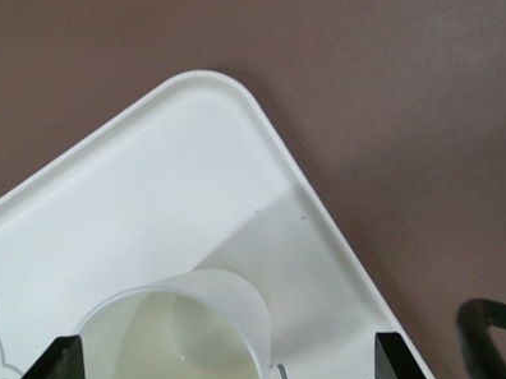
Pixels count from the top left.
how do i move the hand so it points straight at the tray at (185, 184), left/right and up/down
a) 2.7cm to the right, 3.7cm up b) 2.7cm to the right, 3.7cm down c) 2.7cm to the left, 3.7cm up d) 2.7cm to the left, 3.7cm down
c
How much must you move, and which ways, to put your fingers on the cup?
a) 3.0cm to the right, 4.1cm down, 7.6cm forward b) 3.0cm to the right, 4.1cm up, 7.6cm forward c) 3.0cm to the left, 4.1cm up, 7.6cm forward d) 3.0cm to the left, 4.1cm down, 7.6cm forward
d
how much further does the gripper need to advance to be level with the tray
a) 2.6cm b) 5.0cm c) 9.5cm
c
